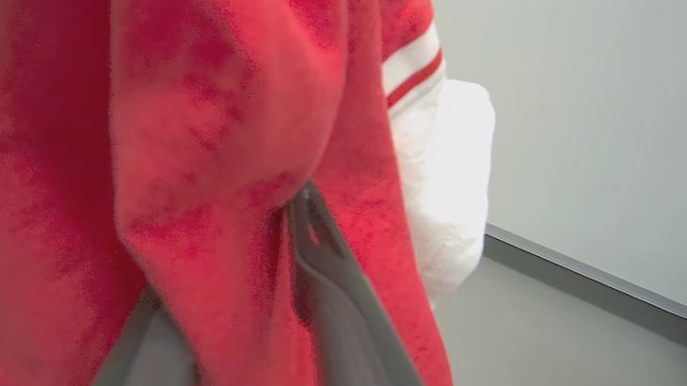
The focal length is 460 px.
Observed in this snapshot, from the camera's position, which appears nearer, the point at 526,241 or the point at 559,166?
the point at 559,166

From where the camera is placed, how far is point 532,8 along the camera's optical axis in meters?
0.564

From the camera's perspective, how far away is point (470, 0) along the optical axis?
0.583 m

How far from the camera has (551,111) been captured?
62.4 centimetres

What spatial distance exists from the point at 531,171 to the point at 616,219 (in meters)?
0.114

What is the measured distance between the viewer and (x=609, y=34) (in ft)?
1.809

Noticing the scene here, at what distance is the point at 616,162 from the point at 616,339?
26.5 centimetres

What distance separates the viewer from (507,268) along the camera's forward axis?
0.802 m

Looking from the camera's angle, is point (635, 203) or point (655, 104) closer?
point (655, 104)

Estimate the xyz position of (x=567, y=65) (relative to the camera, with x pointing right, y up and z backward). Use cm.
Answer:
(25.5, 15.0, -58.6)

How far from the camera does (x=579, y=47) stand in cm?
57.1

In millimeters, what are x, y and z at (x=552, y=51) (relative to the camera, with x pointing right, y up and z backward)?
(239, 166, -583)

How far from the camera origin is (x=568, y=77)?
59.3cm

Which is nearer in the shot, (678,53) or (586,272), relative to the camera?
(678,53)

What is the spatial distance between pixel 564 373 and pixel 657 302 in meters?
0.159

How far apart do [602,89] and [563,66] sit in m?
0.049

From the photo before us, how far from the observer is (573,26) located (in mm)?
561
